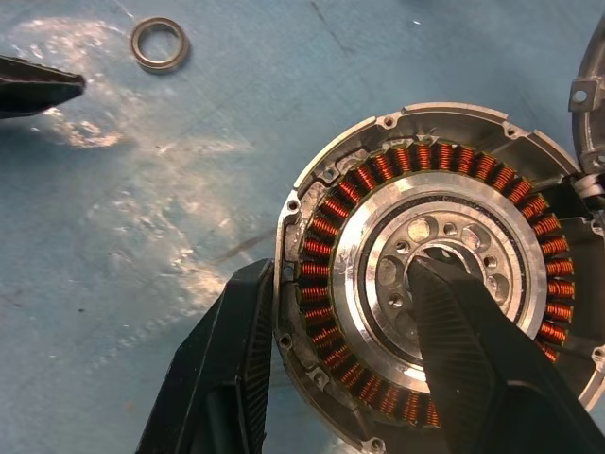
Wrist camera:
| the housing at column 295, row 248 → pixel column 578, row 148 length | 0.083 m |
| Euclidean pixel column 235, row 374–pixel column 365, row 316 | 0.052 m |
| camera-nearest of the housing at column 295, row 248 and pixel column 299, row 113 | The housing at column 295, row 248 |
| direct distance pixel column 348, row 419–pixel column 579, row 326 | 0.071 m |
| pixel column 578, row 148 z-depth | 0.101 m |
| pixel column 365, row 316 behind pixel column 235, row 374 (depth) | 0.043 m |
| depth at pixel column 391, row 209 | 0.107 m |
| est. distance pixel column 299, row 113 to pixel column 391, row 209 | 0.054 m |
